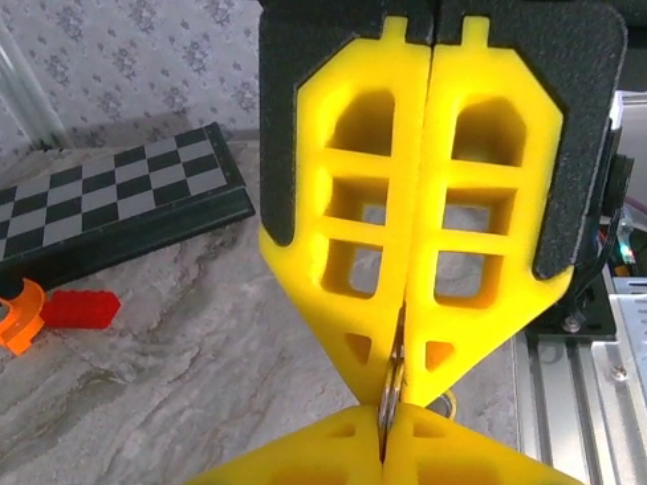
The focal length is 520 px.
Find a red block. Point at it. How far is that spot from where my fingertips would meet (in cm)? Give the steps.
Where the fingertips would meet: at (379, 437), depth ≈ 9.3 cm
Red block: at (69, 310), depth ≈ 49.4 cm
Forward = object depth - fingertip depth = 49.4 - 9.3 = 40.1 cm
Right of the fingertips ≈ -29.1 cm
Down from the fingertips ≈ 3.1 cm
Total distance = √(forward² + right² + down²) = √(40.1² + (-29.1)² + 3.1²) = 49.6 cm
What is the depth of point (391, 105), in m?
0.08
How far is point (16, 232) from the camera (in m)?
0.56
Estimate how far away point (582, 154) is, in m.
0.07
